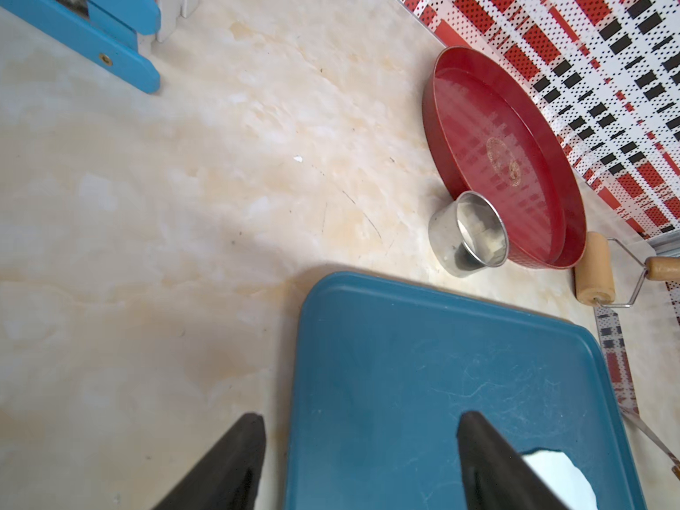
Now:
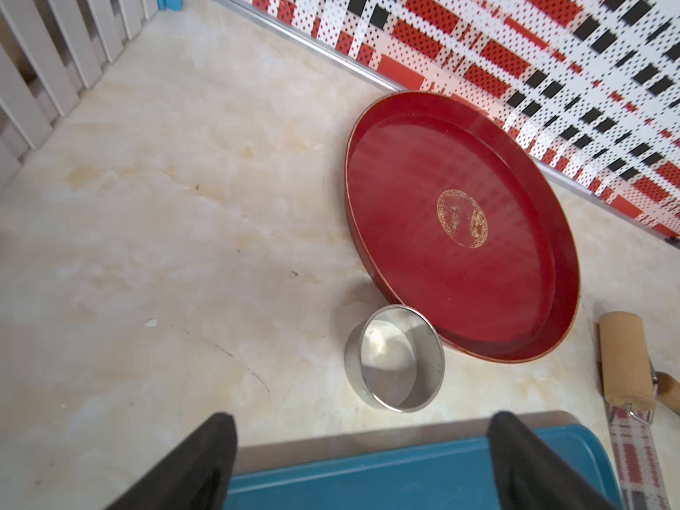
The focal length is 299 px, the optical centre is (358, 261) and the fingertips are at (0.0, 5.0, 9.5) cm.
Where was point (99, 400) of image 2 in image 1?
[268, 200]
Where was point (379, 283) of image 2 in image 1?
[454, 185]
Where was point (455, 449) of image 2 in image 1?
[507, 318]
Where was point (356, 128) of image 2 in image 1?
[437, 64]
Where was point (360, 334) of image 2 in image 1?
[448, 211]
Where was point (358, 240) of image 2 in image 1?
[440, 149]
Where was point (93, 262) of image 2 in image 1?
[254, 98]
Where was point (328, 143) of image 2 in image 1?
[409, 72]
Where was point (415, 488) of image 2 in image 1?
[481, 333]
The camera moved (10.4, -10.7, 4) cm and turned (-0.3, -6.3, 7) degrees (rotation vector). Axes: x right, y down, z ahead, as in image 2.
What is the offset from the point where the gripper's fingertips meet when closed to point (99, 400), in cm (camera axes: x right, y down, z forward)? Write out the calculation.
In image 1: (268, 200)
Lens distortion: small
With the camera's turn undone = (268, 200) rotated by (0.3, 6.3, -7) degrees = (296, 209)
Disparity in x = 296 - 99 = 197 px
Pixels from centre = 296 - 358 = -62 px
Depth = (focal length * move right - pixels from centre * move ahead) / disparity = (299 * 10.4 - (-62) * 4) / 197 = (3109.6 - (-248)) / 197 = 3357.6 / 197 = 17.0 cm
Right of the camera ~ -14.8 cm
Down from the camera ~ 7.5 cm
From the fingertips = (right, down, depth) - fingertips = (-14.8, 7.5, 17.0) - (0.0, 5.0, 9.5) = (-14.8, 2.5, 7.5) cm
Would closing now pinch that exact spot? no
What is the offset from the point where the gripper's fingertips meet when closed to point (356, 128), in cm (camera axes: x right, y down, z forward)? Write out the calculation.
In image 1: (437, 64)
Lens distortion: small
With the camera's turn undone = (437, 64) rotated by (0.3, 6.3, -7) degrees = (448, 45)
Disparity in x = 448 - 356 = 92 px
Pixels from centre = 448 - 358 = 90 px
Depth = (focal length * move right - pixels from centre * move ahead) / disparity = (299 * 10.4 - 90 * 4) / 92 = (3109.6 - 360) / 92 = 2749.6 / 92 = 29.9 cm
Right of the camera ~ -0.2 cm
Down from the camera ~ -12.5 cm
From the fingertips = (right, down, depth) - fingertips = (-0.2, -12.5, 29.9) - (0.0, 5.0, 9.5) = (-0.2, -17.5, 20.4) cm
Would closing now pinch that exact spot? no
